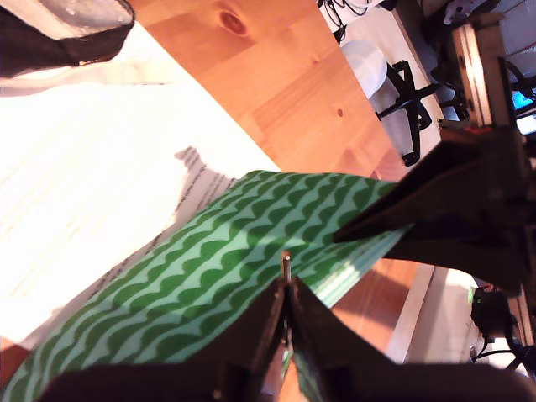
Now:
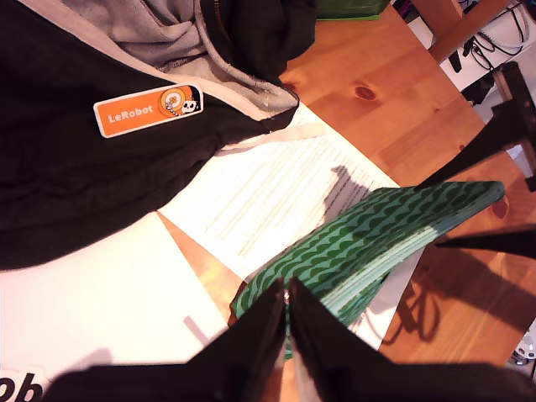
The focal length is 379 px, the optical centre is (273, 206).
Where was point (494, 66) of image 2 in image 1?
[344, 24]
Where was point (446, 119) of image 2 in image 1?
[325, 75]
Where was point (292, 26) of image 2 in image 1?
out of view
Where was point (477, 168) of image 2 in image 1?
[354, 138]
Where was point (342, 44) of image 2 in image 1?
out of view
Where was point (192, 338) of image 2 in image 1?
out of view
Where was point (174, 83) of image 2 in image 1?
out of view
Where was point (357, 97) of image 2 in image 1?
[222, 27]
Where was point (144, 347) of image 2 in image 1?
out of view
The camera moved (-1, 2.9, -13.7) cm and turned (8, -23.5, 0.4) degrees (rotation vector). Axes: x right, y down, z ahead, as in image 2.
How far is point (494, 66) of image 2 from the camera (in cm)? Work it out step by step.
Same point in image 1: (344, 24)
Lens distortion: small
Without the rotation = (344, 24) rotated by (-8, 23.5, -0.4) degrees = (518, 59)
Disparity in x = 518 - 494 = 24 px
Pixels from centre = 518 - 273 = 245 px
Depth = (focal length * move right - pixels from centre * move ahead) / disparity = (379 * (-1) - 245 * (-13.7)) / 24 = (-379 - (-3356.5)) / 24 = 2977.5 / 24 = 124.1 cm
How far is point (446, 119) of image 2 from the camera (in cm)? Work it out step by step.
Same point in image 1: (325, 75)
Lens distortion: small
Without the rotation = (325, 75) rotated by (-8, 23.5, -0.4) degrees = (497, 116)
Disparity in x = 497 - 446 = 51 px
Pixels from centre = 497 - 273 = 224 px
Depth = (focal length * move right - pixels from centre * move ahead) / disparity = (379 * (-1) - 224 * (-13.7)) / 51 = (-379 - (-3068.8)) / 51 = 2689.8 / 51 = 52.7 cm
